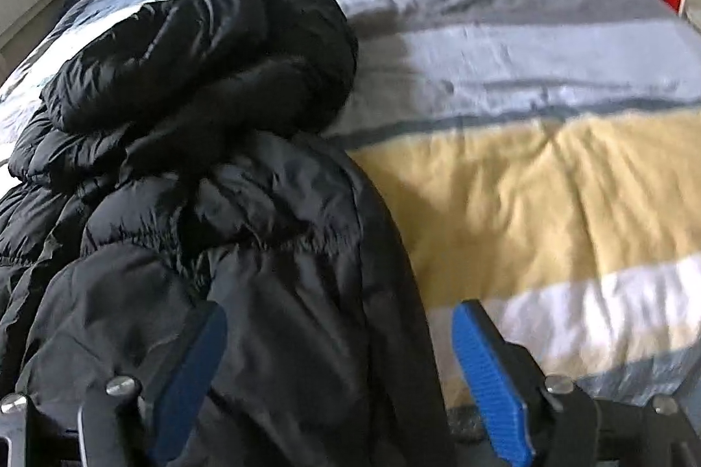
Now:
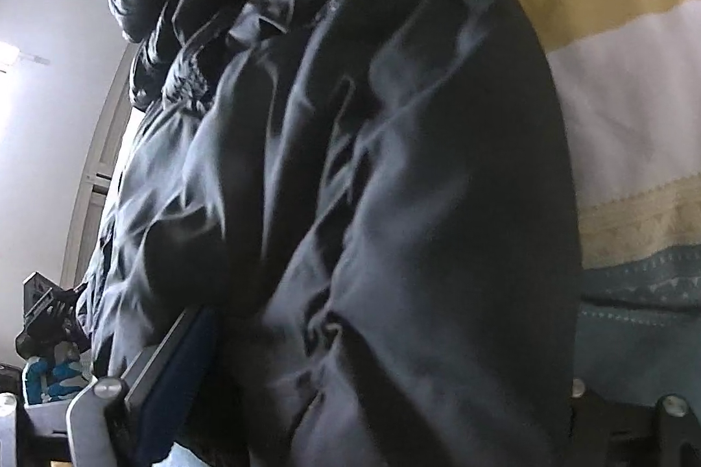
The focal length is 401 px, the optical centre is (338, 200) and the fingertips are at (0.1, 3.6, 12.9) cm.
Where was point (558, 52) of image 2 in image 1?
[428, 312]
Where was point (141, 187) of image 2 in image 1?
[114, 312]
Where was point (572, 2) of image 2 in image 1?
[431, 283]
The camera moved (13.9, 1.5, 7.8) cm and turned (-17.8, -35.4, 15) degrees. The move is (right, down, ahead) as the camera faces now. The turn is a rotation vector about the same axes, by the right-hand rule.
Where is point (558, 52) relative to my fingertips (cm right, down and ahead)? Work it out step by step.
In image 1: (428, 312)
Lens distortion: too large to triangulate
Estimated depth ≈ 11.2 cm
Right of the camera ≈ 7.3 cm
Down from the camera ≈ -4.9 cm
Offset = (right, down, depth) - fingertips = (7.3, -4.9, 11.2) - (0.1, 3.6, 12.9) = (7.2, -8.5, -1.7) cm
Is that point where the fingertips would close? no
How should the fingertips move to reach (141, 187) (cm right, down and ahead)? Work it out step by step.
In image 1: (114, 312)
Lens distortion: large, but it has little effect on this depth
Without the rotation = (114, 312) rotated by (17.8, 35.4, -15) degrees = (399, 193)
Shift in x = 399 - 141 = 258 px
Pixels from centre = 399 - 338 = 61 px
Depth = (focal length · move right - pixels from centre · move ahead) / shift = (401 · 13.9 - 61 · 7.8) / 258 = (5573.9 - 475.8) / 258 = 5098.1 / 258 = 19.8 cm
Right of the camera ≈ -10.8 cm
Down from the camera ≈ -0.7 cm
Offset = (right, down, depth) - fingertips = (-10.8, -0.7, 19.8) - (0.1, 3.6, 12.9) = (-10.9, -4.3, 6.9) cm
Is that point where the fingertips would close? no
